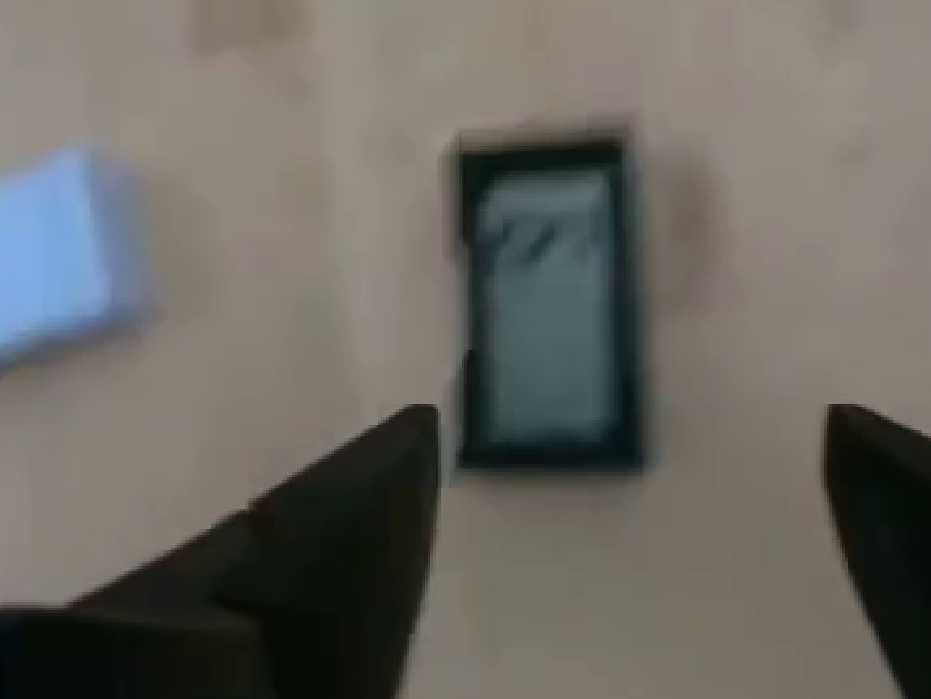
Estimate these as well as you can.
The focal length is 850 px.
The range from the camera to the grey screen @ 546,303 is 14.8 centimetres.
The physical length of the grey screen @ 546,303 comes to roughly 6.0 centimetres.
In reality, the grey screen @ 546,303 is 3.0 centimetres wide.
